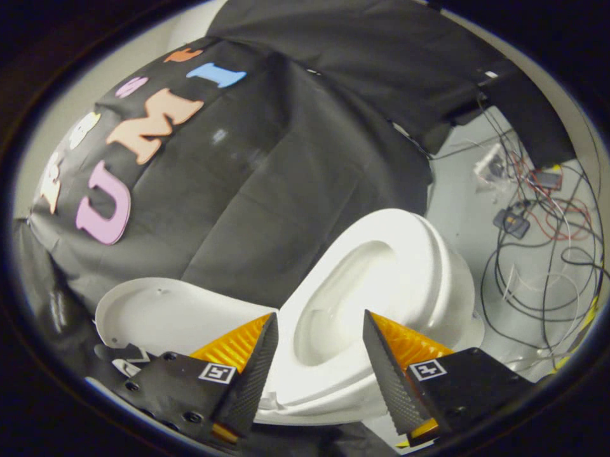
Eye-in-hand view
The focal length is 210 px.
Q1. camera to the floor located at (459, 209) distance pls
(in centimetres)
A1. 57.8 cm.

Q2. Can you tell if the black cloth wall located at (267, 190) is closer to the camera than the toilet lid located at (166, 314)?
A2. no

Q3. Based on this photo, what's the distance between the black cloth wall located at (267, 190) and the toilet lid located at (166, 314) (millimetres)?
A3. ~553 mm

